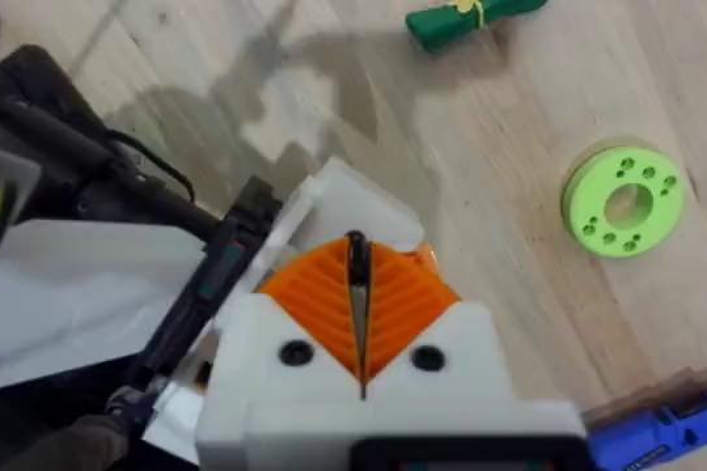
Q: Could you tell me the width of the round green disc located at (625, 170)?
A: 9.1 centimeters.
Q: The round green disc located at (625, 170) — depth?
A: 36.5 centimeters.
